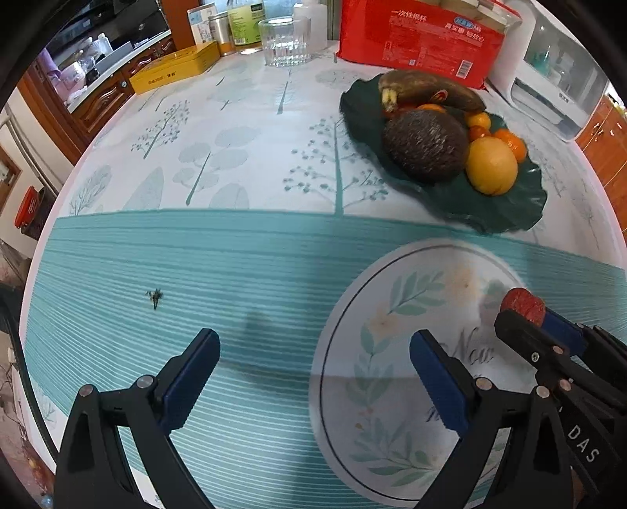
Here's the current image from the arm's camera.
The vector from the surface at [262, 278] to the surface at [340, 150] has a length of 0.13 m.
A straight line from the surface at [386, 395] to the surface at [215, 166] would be 0.23 m long.
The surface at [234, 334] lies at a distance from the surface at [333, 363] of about 0.06 m.
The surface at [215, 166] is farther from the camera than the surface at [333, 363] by 0.06 m.
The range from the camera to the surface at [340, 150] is 0.20 m.
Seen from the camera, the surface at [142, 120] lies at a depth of 0.25 m.
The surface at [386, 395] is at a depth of 0.13 m.
